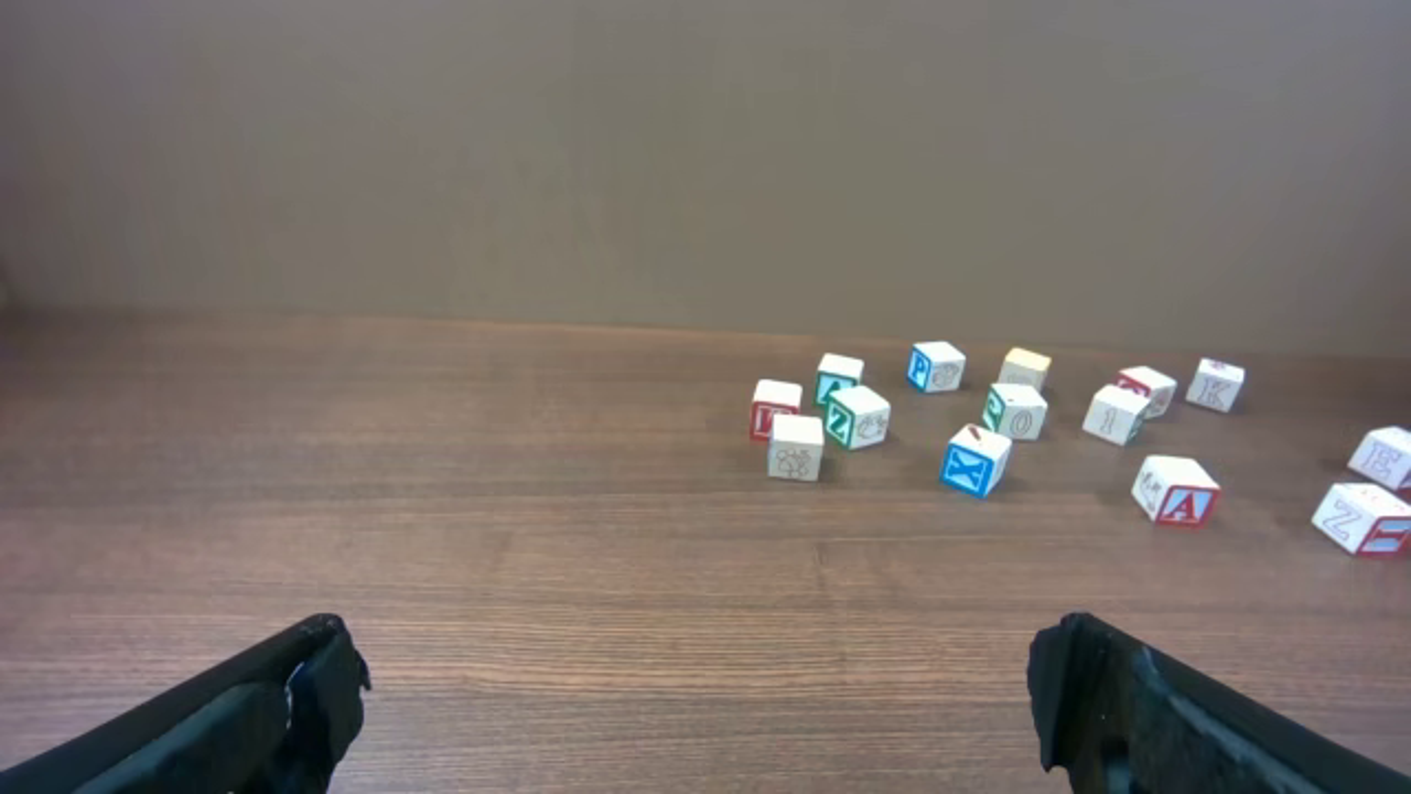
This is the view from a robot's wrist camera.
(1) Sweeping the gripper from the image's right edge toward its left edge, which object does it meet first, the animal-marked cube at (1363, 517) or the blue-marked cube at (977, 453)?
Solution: the animal-marked cube
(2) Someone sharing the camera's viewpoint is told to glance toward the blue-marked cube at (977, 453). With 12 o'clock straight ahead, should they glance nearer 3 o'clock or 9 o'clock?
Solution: 3 o'clock
